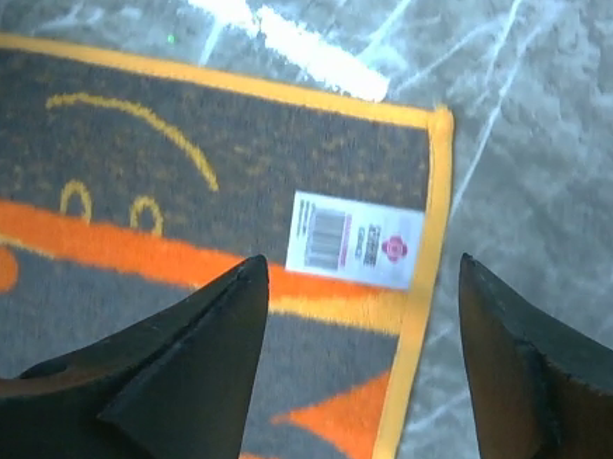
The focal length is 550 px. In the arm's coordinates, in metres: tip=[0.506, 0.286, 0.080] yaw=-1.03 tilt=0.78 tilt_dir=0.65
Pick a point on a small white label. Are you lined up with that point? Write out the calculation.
Small white label: at (355, 240)
Spot straight below the gripper: (384, 235)
Offset right in the image ≈ -0.011 m
Offset up in the image ≈ -0.001 m
Image right, in the arm's axes = (cos(yaw), sin(yaw)) = (cos(-1.03), sin(-1.03)) = (0.515, -0.857)
Image up, in the arm's axes = (-sin(yaw), cos(yaw)) = (0.857, 0.515)
Move = offset right · image right + offset up · image up = -0.011 · (0.515, -0.857) + (-0.001) · (0.857, 0.515) = (-0.007, 0.009) m
Goal = tip + move = (0.506, 0.286) + (-0.007, 0.009) = (0.499, 0.295) m
Distance to move = √((-0.007)² + 0.009²) = 0.011 m
Lined up (within 0.02 m)? 0.011 < 0.02, so yes
